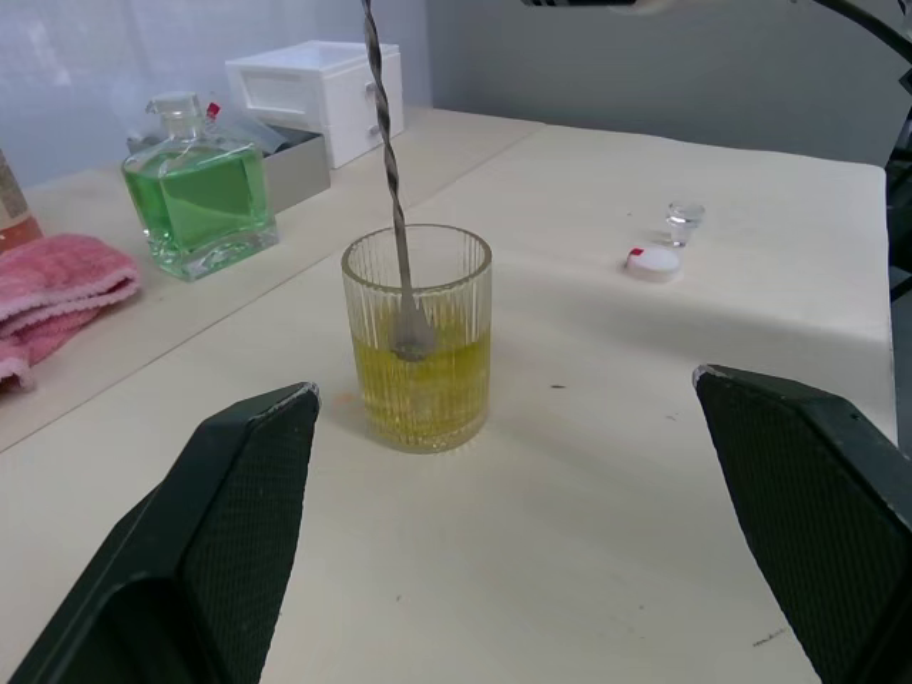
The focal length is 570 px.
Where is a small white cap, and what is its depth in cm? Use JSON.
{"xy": [657, 264], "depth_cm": 41.6}
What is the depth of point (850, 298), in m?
0.38
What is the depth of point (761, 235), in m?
0.46
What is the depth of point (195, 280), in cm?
43.1
